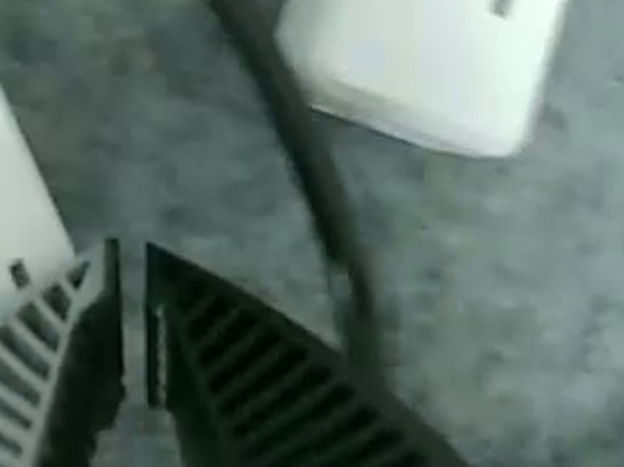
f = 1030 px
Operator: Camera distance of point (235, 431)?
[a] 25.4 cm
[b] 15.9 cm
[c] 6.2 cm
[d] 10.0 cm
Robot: d
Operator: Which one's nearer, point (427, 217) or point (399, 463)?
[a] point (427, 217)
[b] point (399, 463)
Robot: b
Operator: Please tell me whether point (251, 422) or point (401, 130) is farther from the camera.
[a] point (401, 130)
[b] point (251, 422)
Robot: a
